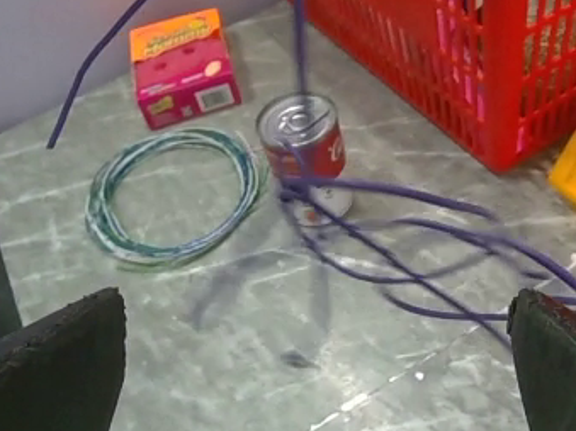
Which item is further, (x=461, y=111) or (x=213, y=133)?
(x=213, y=133)

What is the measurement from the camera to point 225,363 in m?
0.524

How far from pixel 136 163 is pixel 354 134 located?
225 mm

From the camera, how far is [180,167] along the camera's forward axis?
68.1 cm

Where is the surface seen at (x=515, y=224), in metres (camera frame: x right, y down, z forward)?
(0.191, 0.008, 0.547)

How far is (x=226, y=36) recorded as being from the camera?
81.3cm

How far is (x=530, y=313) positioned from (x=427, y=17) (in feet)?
1.401

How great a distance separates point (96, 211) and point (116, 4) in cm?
27.0

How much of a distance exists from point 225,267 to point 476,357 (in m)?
0.228

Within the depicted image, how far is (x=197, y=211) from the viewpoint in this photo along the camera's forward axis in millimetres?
636

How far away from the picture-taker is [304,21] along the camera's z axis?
795 millimetres

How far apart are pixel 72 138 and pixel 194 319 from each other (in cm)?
30.1

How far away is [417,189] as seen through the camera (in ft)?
1.955

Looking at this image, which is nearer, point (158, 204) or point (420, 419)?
point (420, 419)

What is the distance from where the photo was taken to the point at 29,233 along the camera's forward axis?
0.667 metres

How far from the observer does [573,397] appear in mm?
106

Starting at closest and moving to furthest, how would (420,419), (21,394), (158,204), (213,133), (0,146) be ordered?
(21,394)
(420,419)
(158,204)
(213,133)
(0,146)

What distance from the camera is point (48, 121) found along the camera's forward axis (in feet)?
2.555

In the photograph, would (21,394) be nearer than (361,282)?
Yes

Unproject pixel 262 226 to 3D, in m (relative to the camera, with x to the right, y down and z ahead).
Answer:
(-0.022, 0.010, 0.606)

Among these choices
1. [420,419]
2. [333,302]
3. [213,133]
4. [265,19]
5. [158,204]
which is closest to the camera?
[420,419]

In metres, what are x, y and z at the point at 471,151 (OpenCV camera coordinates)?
(0.166, -0.058, 0.593)

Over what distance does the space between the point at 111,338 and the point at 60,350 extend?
2.4 cm
